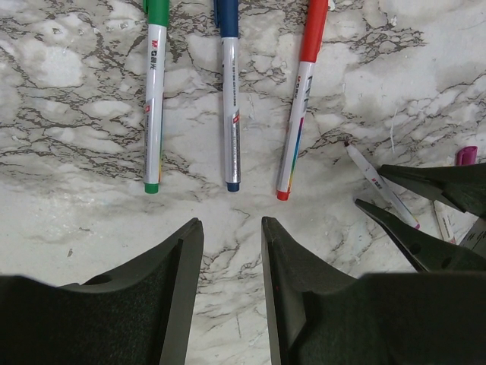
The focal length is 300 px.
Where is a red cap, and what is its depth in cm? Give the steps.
Location: (313, 46)
Edges: (305, 29), (323, 32)
Size in pixels = sqrt((323 - 305)**2 + (32 - 29)**2) = 18 px
True size ~ 1.2 cm
Distance = focal length * true size / size in pixels = 300 * 1.2 / 18 = 20.0 cm
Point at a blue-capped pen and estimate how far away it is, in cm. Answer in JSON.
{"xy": [231, 136], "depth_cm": 19.6}
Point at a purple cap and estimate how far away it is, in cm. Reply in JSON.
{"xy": [466, 156], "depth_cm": 27.9}
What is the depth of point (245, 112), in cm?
20.4
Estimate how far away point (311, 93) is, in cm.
21.5
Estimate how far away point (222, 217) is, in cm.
22.7
